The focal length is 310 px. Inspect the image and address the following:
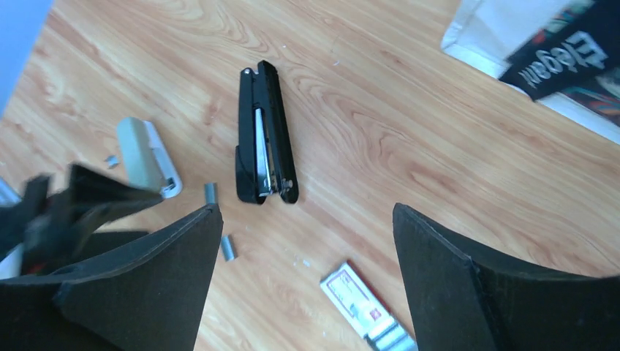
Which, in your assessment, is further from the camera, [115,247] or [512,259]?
[115,247]

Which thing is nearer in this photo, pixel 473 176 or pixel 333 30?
pixel 473 176

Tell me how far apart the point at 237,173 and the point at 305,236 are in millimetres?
101

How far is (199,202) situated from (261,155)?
112mm

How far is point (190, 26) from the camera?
0.389 m

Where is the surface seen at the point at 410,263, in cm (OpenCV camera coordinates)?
(4.0, 3.5, 12.1)

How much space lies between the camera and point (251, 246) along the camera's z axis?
36.6cm

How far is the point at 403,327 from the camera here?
1.040 feet

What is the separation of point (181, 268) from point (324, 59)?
0.290 m

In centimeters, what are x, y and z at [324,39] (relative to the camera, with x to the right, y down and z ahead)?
(2.0, -14.6, 34.0)

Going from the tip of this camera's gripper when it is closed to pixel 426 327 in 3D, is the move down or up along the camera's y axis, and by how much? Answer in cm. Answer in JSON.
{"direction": "down", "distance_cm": 3.4}

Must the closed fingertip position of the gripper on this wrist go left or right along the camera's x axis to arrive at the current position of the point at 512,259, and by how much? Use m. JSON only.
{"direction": "right", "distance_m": 0.059}

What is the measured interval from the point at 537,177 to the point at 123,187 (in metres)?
0.372

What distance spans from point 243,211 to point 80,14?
0.376 m

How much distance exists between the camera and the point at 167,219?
40.0 centimetres

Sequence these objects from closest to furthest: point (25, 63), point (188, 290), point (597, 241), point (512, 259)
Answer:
point (512, 259), point (188, 290), point (597, 241), point (25, 63)

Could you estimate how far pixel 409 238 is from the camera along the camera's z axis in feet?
0.402

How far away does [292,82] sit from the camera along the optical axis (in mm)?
351

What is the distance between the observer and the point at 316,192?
0.343 metres

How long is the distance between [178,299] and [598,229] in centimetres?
34.0

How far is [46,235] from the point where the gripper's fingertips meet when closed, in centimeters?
15.4

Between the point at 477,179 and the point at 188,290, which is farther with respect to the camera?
the point at 477,179

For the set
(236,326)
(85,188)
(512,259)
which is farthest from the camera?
(236,326)

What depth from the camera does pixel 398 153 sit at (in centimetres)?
31.8

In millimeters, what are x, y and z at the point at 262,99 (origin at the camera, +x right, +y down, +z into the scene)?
(-47, -79, 334)

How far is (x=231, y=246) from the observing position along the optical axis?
371 millimetres

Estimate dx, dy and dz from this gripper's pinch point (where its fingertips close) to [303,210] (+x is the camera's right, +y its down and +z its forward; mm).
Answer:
(3, 22, 198)
